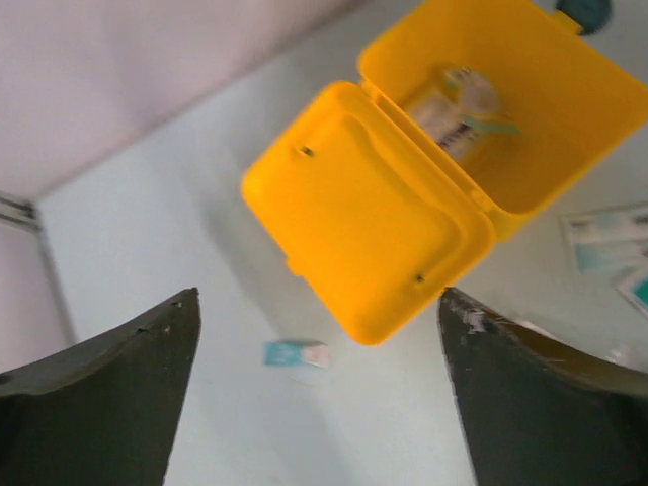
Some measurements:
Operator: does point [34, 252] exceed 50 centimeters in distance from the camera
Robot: Yes
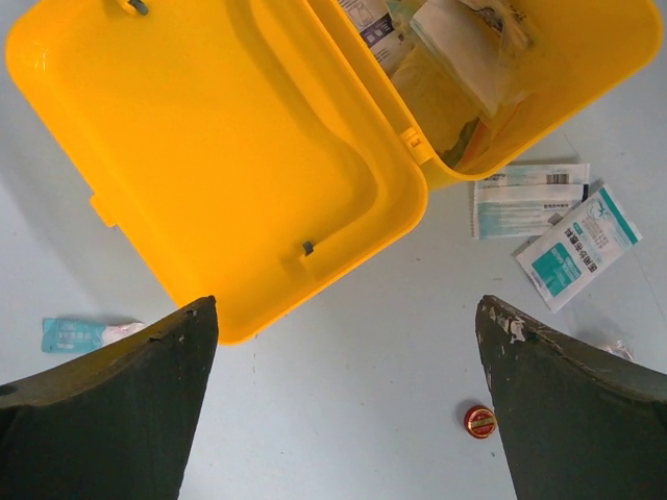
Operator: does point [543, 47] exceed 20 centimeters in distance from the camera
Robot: Yes
